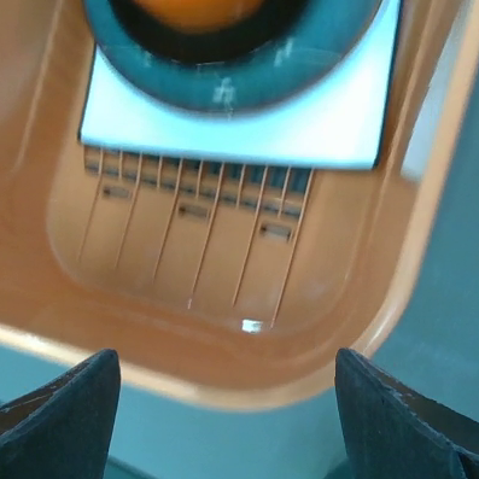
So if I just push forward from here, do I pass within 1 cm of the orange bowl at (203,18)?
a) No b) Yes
a
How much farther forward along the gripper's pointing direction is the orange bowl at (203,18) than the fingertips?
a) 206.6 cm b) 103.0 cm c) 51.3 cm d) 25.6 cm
d
